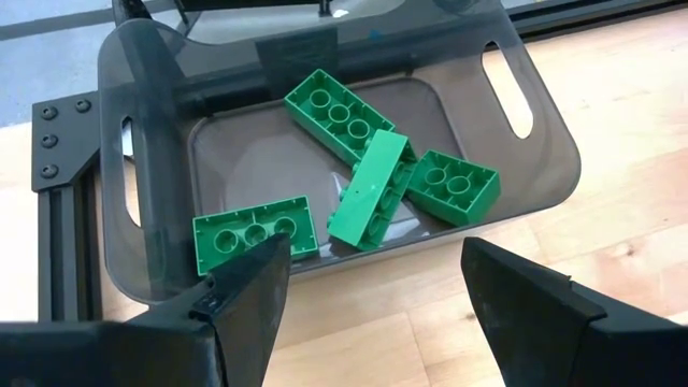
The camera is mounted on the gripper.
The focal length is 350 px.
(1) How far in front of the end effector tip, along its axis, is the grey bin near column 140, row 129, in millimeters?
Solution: 96 mm
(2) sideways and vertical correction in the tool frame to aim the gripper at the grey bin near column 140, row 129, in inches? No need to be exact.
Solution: 5 in to the left, 1 in up
